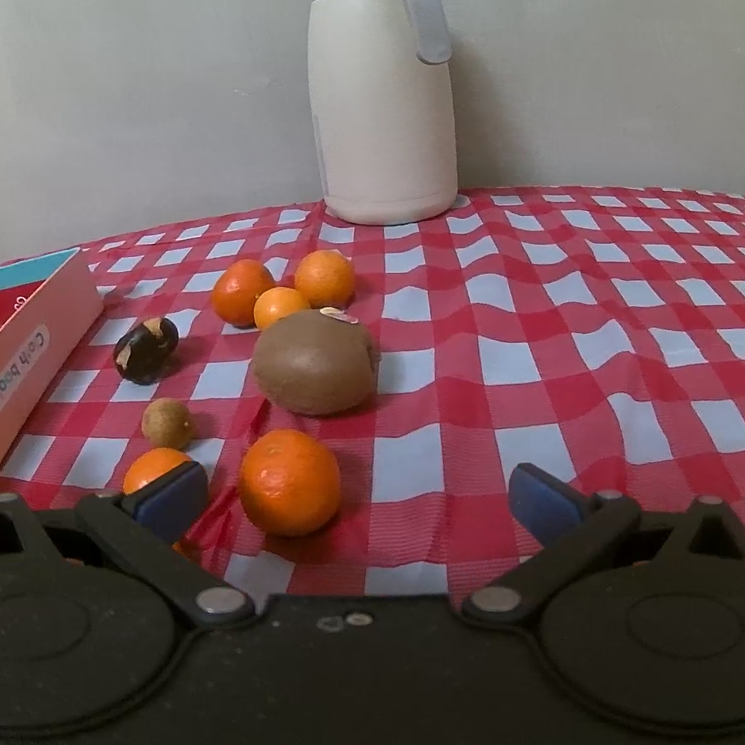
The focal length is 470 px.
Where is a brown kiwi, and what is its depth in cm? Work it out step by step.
Position in the image: (314, 362)
Edge pixels: (254, 349), (376, 377)
Span in the image = sqrt((376 - 254)**2 + (377 - 349)**2) = 125 px
True span ~ 5.8 cm
Depth = focal length * true span / span in the image = 470 * 5.8 / 125 = 21.8 cm
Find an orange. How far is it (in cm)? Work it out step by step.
Position in the image: (289, 475)
Edge pixels: (239, 482), (339, 482)
Span in the image = 339 - 239 = 100 px
True span ~ 3.6 cm
Depth = focal length * true span / span in the image = 470 * 3.6 / 100 = 16.9 cm
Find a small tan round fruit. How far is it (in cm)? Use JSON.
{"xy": [168, 424], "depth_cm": 19.6}
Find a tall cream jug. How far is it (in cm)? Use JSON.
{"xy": [380, 43], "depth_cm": 30.7}
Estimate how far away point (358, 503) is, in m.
0.177
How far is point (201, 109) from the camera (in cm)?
46.6
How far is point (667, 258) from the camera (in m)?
0.308
